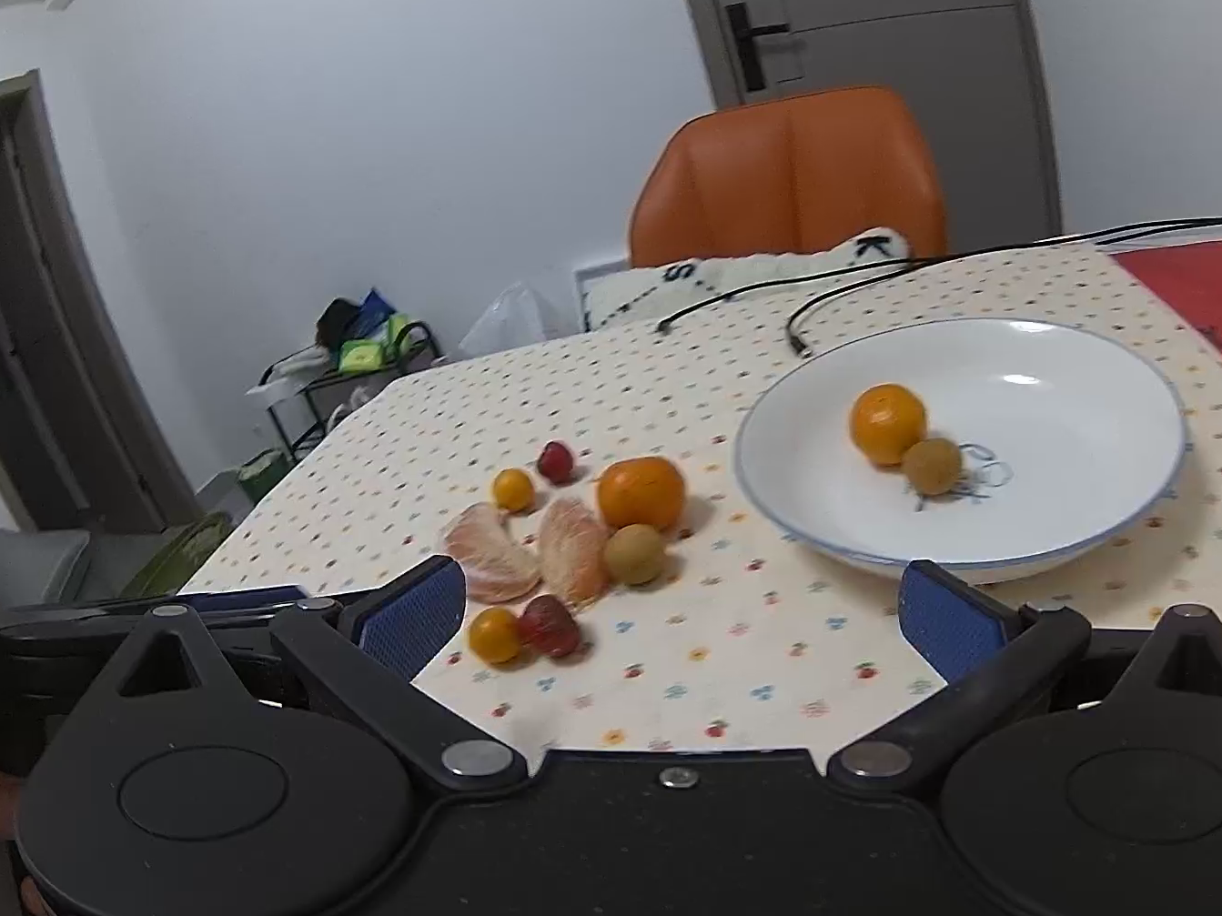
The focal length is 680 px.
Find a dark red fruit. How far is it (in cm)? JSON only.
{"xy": [545, 627], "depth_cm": 25.8}
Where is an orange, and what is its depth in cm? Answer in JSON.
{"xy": [888, 417], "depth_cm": 30.3}
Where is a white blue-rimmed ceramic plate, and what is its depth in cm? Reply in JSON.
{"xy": [1070, 429], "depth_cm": 29.1}
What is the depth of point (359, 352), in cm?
184.5
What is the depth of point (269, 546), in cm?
41.6
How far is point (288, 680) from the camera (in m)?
0.075
